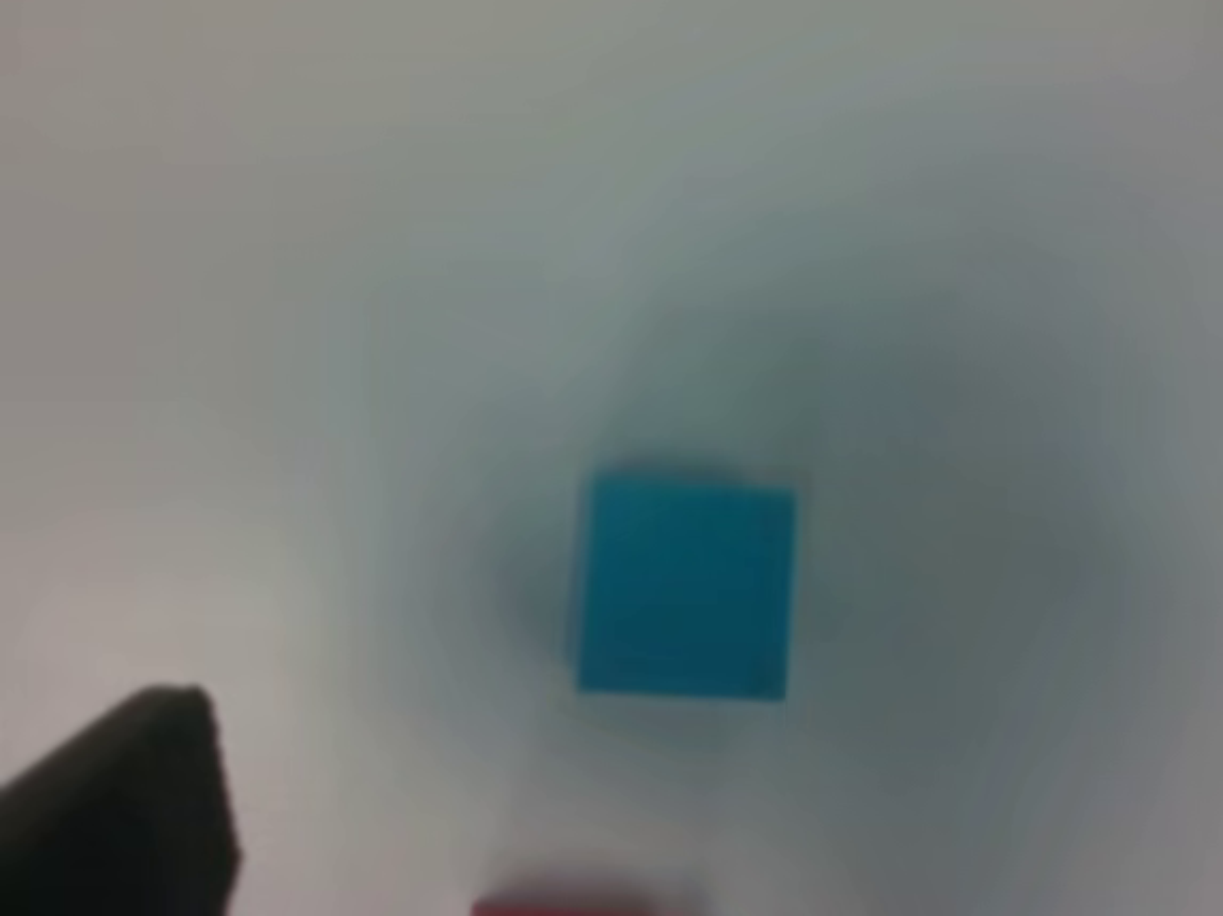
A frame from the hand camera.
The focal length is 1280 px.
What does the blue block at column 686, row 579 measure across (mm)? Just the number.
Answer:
39
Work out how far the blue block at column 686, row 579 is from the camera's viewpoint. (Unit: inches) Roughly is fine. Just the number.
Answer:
9
